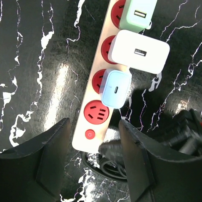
> How far are the tips of the gripper jaws from the white cube adapter at (140, 52)?
A) 14 cm
B) 42 cm
C) 8 cm
D) 25 cm
C
> gripper pushed 20 cm where it points... still short of the green adapter at (140, 12)?
A) Yes
B) No
B
> Please say if the green adapter at (140, 12) is on the left or right of the tool.
A) right
B) left
A
> is the narrow beige power strip at (86, 126) left of the jaws
A) No
B) Yes
B
